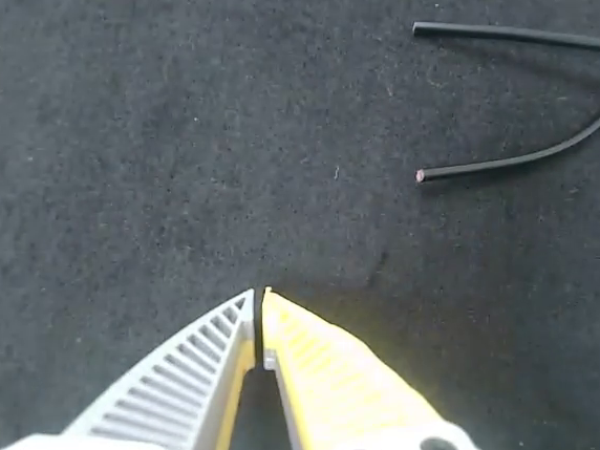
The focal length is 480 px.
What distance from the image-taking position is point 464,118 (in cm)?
15.2

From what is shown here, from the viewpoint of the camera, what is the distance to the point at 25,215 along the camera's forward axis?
0.134m

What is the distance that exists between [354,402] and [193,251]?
2.80 inches

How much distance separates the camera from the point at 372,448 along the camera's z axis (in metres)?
0.070

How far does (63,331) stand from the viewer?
13.2cm

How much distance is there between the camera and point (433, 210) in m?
0.148

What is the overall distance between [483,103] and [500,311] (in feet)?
0.213

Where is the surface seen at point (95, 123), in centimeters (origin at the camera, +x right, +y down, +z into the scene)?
(-6.0, -3.0, 13.8)

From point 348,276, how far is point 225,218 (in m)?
0.040

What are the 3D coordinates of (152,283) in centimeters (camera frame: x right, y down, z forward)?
(-4.2, 1.7, 13.6)

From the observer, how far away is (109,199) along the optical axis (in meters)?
0.137

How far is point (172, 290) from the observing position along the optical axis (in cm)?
13.6

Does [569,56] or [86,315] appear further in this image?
[569,56]

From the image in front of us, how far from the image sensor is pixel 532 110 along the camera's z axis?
155 mm

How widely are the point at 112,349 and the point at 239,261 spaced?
4.3cm

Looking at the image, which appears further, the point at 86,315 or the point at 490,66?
the point at 490,66

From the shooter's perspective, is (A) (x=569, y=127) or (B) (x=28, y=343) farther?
(A) (x=569, y=127)

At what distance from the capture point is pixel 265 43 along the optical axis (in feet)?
0.481

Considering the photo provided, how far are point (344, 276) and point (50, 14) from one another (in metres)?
0.118

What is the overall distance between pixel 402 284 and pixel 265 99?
7.0cm

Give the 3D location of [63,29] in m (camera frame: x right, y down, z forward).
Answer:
(-0.071, -0.058, 0.140)
